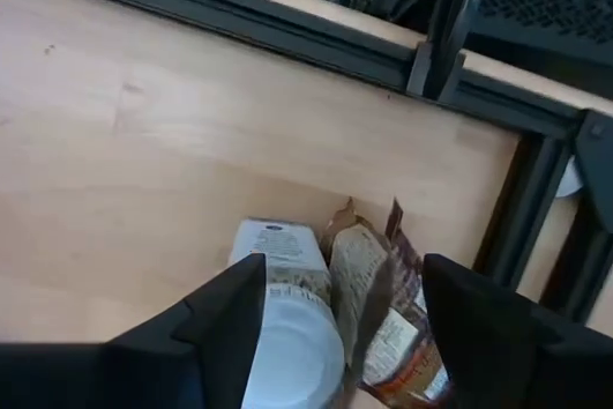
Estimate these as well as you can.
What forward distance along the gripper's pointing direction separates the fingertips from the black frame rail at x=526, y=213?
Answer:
Roughly 101 millimeters.
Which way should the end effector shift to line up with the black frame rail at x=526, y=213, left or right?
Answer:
Should be right.
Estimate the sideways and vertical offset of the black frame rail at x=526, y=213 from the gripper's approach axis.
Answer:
Shift 115 millimeters to the right and 25 millimeters down.
